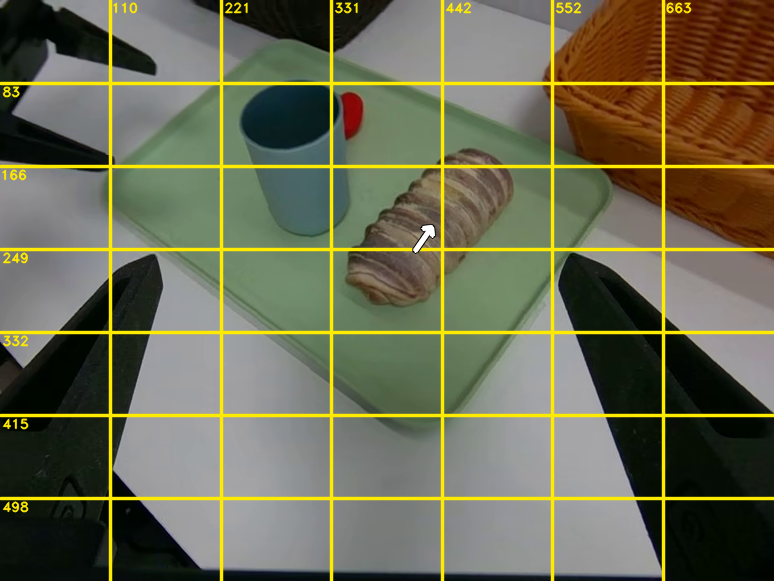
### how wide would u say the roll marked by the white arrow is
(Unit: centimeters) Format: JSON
{"result_cm": 6.7}

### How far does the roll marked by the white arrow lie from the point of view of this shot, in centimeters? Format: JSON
{"result_cm": 37.0}

